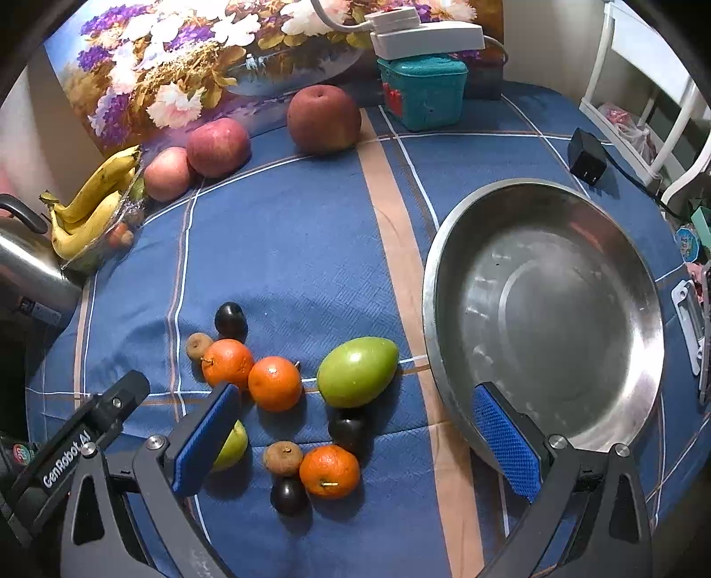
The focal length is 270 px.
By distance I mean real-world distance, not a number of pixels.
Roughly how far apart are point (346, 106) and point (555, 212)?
22.3 centimetres

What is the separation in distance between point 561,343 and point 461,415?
112 millimetres

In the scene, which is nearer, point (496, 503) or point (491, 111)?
point (496, 503)

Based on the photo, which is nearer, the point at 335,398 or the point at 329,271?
the point at 335,398

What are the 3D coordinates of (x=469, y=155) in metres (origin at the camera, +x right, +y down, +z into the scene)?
(0.120, -0.157, 0.235)

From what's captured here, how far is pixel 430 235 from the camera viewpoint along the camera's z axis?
20.5 cm

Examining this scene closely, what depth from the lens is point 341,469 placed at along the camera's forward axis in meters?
0.139

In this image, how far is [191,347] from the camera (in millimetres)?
186

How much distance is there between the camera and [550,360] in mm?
164

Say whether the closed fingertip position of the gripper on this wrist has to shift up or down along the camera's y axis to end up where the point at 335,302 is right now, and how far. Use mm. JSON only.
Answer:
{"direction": "up", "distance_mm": 39}

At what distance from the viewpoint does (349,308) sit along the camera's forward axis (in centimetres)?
19.5

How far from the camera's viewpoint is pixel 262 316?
0.206m

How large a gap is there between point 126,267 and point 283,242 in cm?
23.5

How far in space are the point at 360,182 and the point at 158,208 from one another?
0.274m

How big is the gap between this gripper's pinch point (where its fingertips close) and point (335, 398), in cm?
3.3

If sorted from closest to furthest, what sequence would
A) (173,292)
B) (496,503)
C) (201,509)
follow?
(496,503) → (201,509) → (173,292)

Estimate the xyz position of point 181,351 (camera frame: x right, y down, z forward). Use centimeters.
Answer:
(-15.5, 4.1, 20.7)

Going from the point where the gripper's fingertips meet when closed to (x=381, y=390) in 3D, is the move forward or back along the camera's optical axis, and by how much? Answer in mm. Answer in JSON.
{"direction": "forward", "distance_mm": 30}

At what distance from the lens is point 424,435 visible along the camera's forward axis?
0.530ft

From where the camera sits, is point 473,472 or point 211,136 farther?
point 211,136

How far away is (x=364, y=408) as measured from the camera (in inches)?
6.79

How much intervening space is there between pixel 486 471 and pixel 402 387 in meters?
0.088

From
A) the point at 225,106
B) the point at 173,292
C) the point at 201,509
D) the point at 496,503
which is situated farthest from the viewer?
the point at 225,106

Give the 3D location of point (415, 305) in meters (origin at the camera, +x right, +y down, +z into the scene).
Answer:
(0.043, 0.000, 0.190)

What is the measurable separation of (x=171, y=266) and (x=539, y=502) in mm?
326

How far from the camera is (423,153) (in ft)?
0.790

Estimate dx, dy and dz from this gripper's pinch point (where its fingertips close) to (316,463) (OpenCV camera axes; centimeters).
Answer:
(-2.4, 5.7, 1.3)
